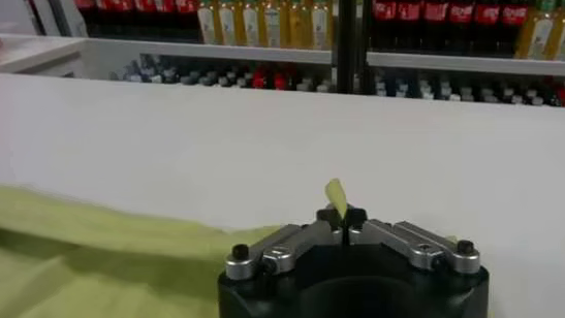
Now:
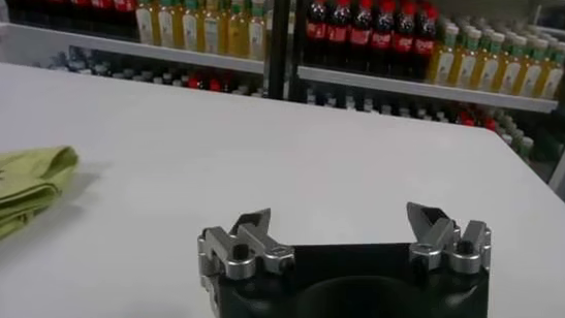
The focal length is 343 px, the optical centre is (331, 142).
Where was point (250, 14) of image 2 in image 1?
[312, 1]
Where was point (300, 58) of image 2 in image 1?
[368, 43]
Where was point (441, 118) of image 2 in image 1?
[533, 97]
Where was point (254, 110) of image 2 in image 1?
[336, 110]
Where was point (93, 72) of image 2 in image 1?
[162, 77]
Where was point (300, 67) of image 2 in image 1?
[368, 53]
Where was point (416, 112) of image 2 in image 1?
[502, 92]
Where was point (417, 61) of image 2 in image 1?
[506, 33]
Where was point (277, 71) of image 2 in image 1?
[343, 60]
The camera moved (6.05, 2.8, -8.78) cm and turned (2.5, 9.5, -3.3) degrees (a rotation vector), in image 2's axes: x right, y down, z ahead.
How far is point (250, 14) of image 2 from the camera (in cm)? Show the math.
Match in image 1: (312, 1)
Lens distortion: small
Corrected for the turn = (312, 1) rotated by (-2.5, -9.5, 3.3) degrees = (263, 13)
Disparity in x = 263 - 250 = 13 px
Pixels from centre = 263 - 331 = -68 px
Depth = (focal length * move right - pixels from centre * move ahead) / disparity = (343 * 6.05 - (-68) * (-8.78)) / 13 = (2075.15 - 597.04) / 13 = 1478.11 / 13 = 113.7 cm
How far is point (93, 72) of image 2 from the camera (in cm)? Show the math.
Match in image 1: (162, 77)
Lens distortion: small
Corrected for the turn = (162, 77) rotated by (-2.5, -9.5, 3.3) degrees = (90, 74)
Disparity in x = 90 - 93 = -3 px, too small to triangulate
Estimated depth ≈ 123.8 cm
